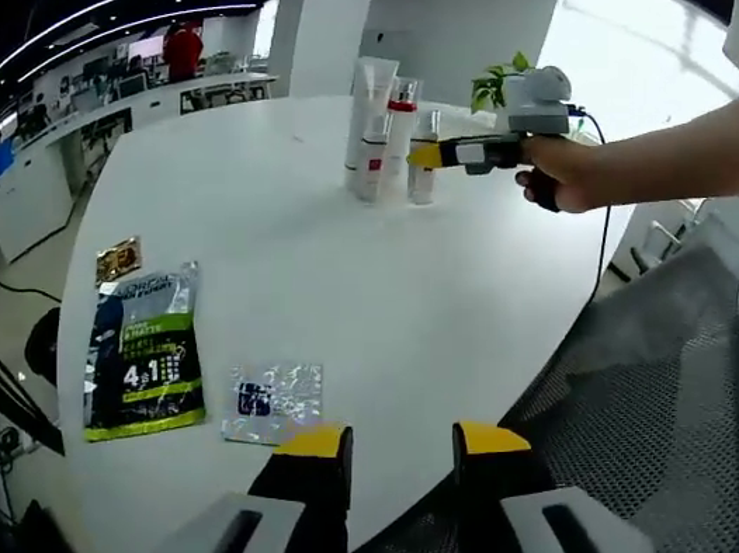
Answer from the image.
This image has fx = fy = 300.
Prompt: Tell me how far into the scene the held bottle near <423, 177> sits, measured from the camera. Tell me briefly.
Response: About 0.342 meters from the camera.

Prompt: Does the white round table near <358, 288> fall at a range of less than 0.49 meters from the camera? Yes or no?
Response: Yes

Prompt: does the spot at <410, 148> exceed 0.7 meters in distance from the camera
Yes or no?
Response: No

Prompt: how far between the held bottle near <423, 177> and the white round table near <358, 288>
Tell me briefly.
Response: About 0.170 meters.

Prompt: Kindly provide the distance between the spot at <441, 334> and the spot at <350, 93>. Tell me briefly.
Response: Around 3.135 meters.

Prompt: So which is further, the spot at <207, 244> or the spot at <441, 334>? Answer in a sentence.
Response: The farther one is the spot at <207, 244>.

